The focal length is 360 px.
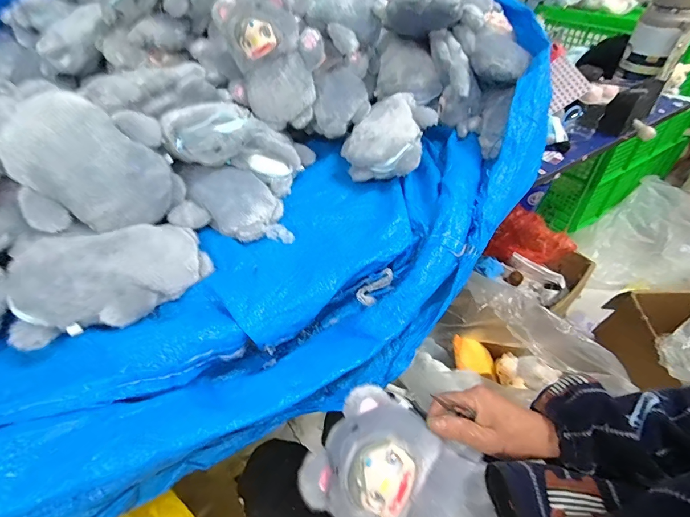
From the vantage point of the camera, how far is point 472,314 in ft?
2.481

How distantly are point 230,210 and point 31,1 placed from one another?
735mm

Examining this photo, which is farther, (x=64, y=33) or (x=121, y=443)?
(x=64, y=33)

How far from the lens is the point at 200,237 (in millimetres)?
492

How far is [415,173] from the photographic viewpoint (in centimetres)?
59.1

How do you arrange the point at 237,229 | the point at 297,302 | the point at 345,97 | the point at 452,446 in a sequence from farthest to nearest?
the point at 345,97 > the point at 237,229 > the point at 297,302 > the point at 452,446

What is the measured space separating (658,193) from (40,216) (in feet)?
5.080

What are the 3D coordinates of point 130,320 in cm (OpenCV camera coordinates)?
(-22.5, 6.5, 37.7)

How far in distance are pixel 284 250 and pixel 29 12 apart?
2.641ft

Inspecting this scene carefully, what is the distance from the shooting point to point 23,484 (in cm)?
28.5

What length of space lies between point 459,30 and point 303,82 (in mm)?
280

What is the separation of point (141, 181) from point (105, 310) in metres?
0.164

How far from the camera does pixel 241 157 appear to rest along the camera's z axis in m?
0.541

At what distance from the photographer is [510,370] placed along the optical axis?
797 millimetres

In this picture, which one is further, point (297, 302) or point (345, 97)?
point (345, 97)

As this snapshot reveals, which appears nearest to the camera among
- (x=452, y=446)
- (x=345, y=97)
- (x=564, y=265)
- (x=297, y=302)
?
(x=452, y=446)

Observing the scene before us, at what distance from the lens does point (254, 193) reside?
19.84 inches

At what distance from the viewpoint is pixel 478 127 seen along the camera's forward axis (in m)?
0.639

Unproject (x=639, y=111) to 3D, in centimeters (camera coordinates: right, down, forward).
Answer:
(52.5, -26.3, 64.2)

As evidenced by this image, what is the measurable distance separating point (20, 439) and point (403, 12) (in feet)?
2.279

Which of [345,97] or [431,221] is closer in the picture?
[431,221]

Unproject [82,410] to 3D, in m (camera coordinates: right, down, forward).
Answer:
(-0.243, 0.141, 0.334)

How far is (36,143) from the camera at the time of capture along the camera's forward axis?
408 mm
